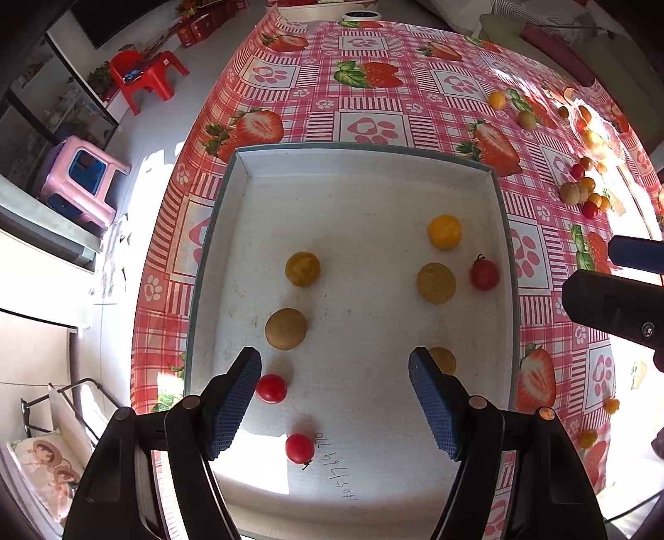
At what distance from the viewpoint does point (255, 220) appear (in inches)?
7.48

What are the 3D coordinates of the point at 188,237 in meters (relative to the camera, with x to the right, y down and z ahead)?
(-0.115, -0.036, 0.175)

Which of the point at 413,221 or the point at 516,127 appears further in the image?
the point at 516,127

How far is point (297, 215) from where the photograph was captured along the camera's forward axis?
0.19 meters

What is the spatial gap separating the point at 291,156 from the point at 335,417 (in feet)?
0.63

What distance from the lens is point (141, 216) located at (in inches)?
34.02

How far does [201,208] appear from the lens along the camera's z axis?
184 millimetres

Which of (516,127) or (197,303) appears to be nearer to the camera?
(197,303)

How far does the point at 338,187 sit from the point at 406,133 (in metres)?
0.10

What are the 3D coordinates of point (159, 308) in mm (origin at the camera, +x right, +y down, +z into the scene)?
(-124, 18, 151)

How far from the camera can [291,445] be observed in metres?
0.14

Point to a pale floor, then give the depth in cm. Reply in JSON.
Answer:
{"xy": [166, 108], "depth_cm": 108.4}

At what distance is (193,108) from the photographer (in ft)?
3.39

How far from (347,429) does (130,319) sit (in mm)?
1012

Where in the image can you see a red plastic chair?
[143,77]

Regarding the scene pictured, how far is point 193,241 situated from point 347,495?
0.733ft

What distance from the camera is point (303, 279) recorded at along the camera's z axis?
162 mm

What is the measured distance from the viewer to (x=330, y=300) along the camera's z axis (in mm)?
171
